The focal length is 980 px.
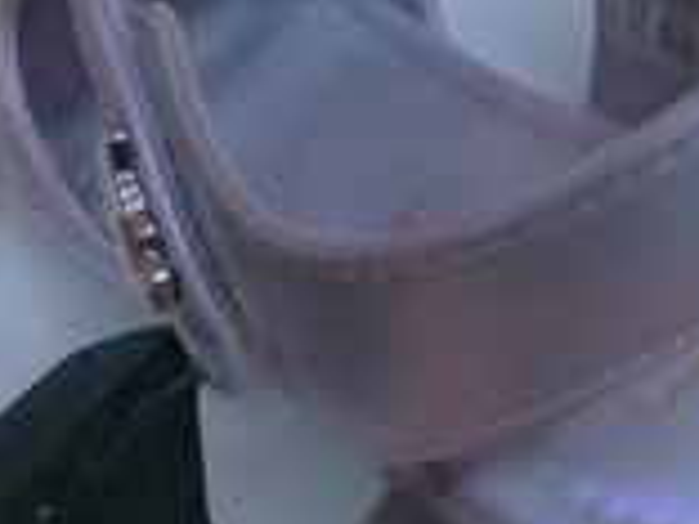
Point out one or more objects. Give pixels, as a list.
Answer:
- lilac sandal (584, 253)

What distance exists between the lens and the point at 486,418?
9.7 centimetres

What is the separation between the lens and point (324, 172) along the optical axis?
0.467ft

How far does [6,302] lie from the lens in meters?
0.170

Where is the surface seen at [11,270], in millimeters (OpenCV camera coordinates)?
(-57, 2, 174)

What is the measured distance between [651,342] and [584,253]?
1.3 centimetres

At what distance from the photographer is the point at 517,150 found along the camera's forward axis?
0.124 metres

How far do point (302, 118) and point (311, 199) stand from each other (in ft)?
0.049

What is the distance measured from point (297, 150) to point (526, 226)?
74mm

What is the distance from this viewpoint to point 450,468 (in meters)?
0.112

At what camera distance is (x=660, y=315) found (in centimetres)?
8.8

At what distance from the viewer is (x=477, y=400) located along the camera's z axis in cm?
9.6

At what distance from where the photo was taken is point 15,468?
0.075 meters

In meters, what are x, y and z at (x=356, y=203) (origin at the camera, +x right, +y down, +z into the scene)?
(0.001, -0.008, 0.143)

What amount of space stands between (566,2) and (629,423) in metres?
0.085
